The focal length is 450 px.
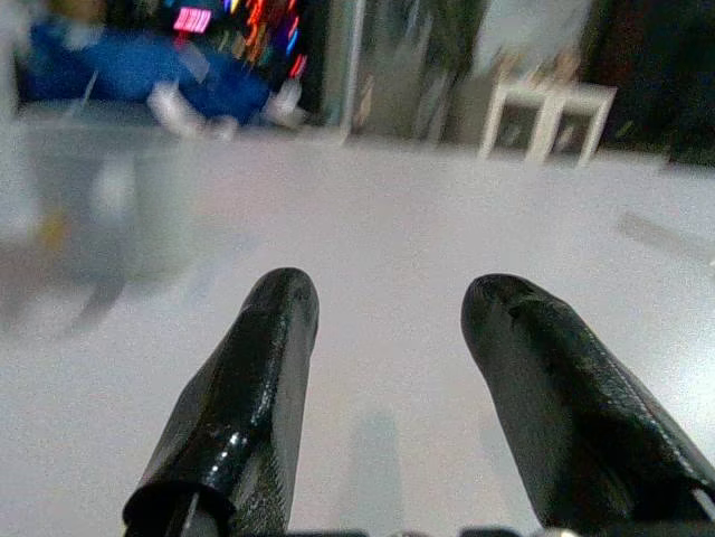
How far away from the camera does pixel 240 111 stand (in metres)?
0.846

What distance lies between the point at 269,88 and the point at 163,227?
0.743 meters

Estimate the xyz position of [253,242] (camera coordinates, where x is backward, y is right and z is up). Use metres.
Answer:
(-0.324, -0.074, 0.015)

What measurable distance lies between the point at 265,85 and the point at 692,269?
783mm

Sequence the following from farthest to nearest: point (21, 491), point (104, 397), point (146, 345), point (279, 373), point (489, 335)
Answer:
1. point (146, 345)
2. point (104, 397)
3. point (21, 491)
4. point (489, 335)
5. point (279, 373)

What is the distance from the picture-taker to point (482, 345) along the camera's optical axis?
0.097 m

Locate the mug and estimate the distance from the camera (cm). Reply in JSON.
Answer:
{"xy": [102, 213], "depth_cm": 22.9}

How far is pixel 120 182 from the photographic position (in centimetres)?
22.3

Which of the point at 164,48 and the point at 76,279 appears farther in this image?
the point at 164,48

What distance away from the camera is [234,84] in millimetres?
836

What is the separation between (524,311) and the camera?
80 mm

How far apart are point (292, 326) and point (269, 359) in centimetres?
1.2

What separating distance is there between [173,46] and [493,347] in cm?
86.6

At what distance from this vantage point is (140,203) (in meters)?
0.230

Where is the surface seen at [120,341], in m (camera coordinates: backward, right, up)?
(-0.204, -0.107, -0.036)

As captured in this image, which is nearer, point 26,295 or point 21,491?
point 21,491

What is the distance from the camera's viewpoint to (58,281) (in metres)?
0.243

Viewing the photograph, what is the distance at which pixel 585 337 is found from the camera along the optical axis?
0.070 metres
